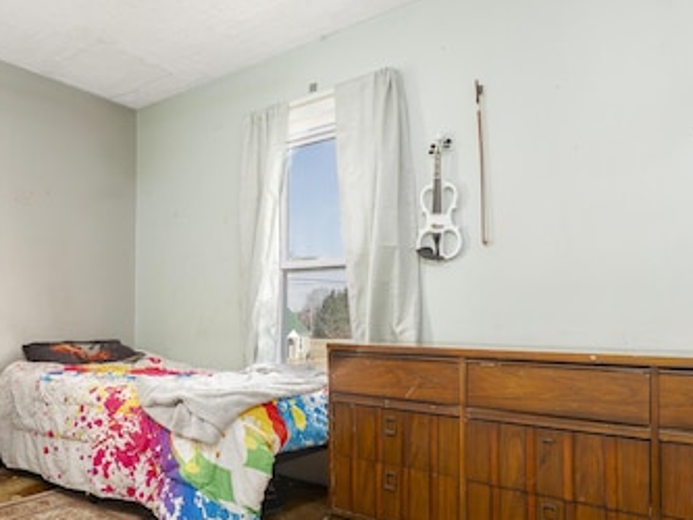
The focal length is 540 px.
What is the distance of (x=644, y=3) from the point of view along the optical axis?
98.0 inches

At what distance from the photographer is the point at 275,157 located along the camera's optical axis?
346cm

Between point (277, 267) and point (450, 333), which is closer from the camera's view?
point (450, 333)

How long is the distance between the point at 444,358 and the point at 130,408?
146cm

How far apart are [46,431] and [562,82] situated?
3111 millimetres

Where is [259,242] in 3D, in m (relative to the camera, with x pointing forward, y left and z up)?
(3.42, 0.58, 0.10)

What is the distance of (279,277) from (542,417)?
1.96 meters

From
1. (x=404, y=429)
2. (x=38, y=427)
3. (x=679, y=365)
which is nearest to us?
(x=679, y=365)

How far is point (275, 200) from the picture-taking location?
3.46m

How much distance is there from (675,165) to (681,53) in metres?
0.44

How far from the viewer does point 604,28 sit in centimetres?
255

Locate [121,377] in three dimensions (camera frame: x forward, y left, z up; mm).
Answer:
(2768, 1242, -647)

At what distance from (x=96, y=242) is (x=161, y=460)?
220cm

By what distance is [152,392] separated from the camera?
2264 millimetres

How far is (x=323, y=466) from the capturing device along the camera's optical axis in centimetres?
307

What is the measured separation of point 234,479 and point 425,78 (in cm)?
220

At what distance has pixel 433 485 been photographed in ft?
7.02

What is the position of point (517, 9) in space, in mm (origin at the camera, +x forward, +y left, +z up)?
(2756, -762, 1154)

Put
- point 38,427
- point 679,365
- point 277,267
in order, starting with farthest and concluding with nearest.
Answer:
point 277,267, point 38,427, point 679,365

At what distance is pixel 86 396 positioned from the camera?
2.56 metres

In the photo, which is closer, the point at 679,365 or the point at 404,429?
the point at 679,365

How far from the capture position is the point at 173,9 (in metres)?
2.92

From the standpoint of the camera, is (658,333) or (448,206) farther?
(448,206)
